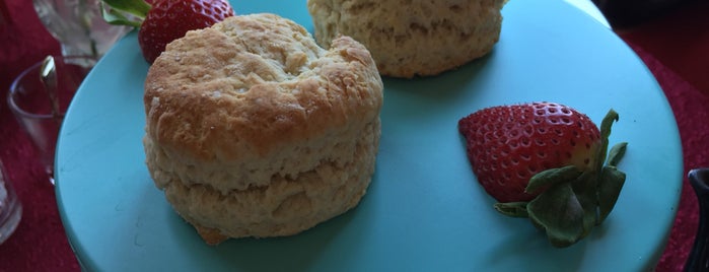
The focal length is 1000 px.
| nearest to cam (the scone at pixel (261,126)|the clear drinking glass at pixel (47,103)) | the scone |
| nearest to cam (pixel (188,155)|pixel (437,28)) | pixel (188,155) |
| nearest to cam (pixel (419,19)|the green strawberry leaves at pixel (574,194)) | the green strawberry leaves at pixel (574,194) |
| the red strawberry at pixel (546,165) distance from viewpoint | 0.271 m |
